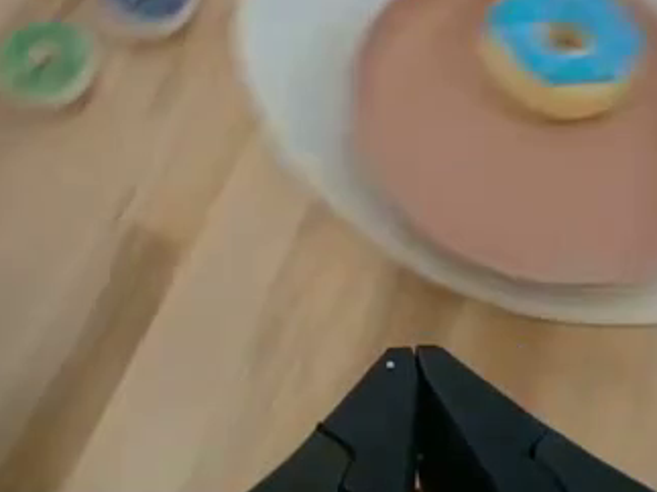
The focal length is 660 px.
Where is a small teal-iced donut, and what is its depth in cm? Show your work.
Position in the image: (564, 35)
Edge pixels: (487, 21), (636, 71)
Size in pixels = sqrt((636 - 487)^2 + (71 - 21)^2) = 157 px
Physical size: about 8.0 cm
Depth = focal length * physical size / size in pixels = 660 * 8.0 / 157 = 33.6 cm
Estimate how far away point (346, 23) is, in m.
0.377
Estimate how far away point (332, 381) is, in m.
0.293
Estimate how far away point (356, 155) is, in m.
0.340
